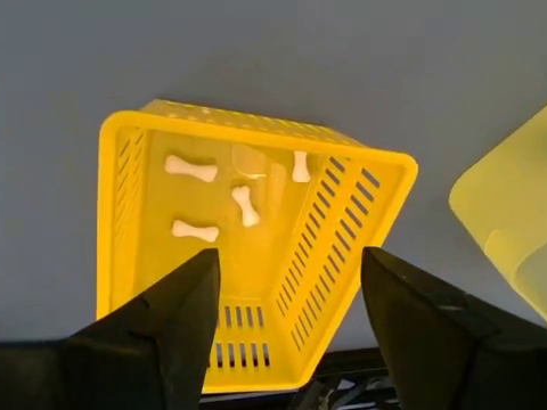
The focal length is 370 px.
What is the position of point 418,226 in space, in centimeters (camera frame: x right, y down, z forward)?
(9.3, 1.4, 24.1)

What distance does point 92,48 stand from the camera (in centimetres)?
14.7

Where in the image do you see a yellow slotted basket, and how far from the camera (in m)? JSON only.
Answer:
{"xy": [238, 245], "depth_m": 0.218}

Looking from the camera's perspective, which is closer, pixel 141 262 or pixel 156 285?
pixel 156 285

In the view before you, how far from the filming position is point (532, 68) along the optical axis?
19.2 cm

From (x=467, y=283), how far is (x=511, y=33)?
181 millimetres

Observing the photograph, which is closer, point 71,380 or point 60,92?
point 71,380

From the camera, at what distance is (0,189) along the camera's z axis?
0.172 meters

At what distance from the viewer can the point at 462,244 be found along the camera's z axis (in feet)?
0.852

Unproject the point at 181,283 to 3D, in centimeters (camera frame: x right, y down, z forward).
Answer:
(-2.0, 1.7, 7.9)

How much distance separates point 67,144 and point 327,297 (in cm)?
14.6

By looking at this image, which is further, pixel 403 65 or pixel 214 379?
pixel 214 379

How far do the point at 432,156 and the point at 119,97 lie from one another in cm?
16.7

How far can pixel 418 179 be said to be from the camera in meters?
0.219

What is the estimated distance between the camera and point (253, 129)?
12.8cm

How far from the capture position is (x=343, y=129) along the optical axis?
0.625 ft

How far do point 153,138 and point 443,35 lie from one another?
0.471 feet

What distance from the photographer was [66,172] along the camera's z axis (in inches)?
6.85
